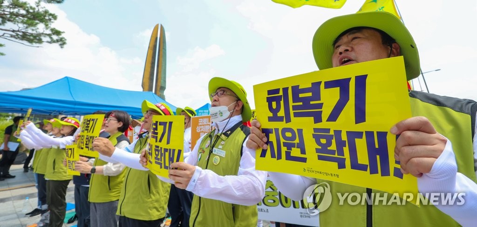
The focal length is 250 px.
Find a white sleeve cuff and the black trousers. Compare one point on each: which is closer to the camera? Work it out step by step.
White sleeve cuff: at (440, 173), depth: about 54.7 cm
Black trousers: at (41, 188), depth: about 345.0 cm
Comparison: 54.7 < 345.0
Closer to the camera: white sleeve cuff
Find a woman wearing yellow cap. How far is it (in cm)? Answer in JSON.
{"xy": [41, 163], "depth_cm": 342.1}
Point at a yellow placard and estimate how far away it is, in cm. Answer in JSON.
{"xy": [337, 125], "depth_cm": 72.4}
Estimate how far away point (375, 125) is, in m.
0.66
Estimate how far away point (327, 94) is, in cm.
74.4
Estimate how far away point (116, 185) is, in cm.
216.1
